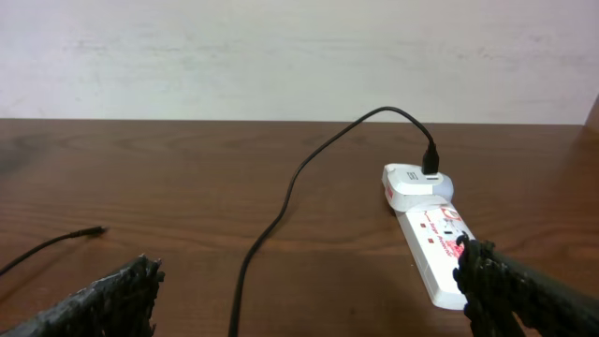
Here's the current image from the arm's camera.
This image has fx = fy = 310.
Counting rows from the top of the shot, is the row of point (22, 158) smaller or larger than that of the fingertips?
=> smaller
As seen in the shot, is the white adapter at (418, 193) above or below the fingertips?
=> above
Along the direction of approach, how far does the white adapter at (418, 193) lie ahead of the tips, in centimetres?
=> ~21.3 cm
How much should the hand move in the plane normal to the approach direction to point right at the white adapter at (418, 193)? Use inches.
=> right by 5.1 in, down by 3.5 in
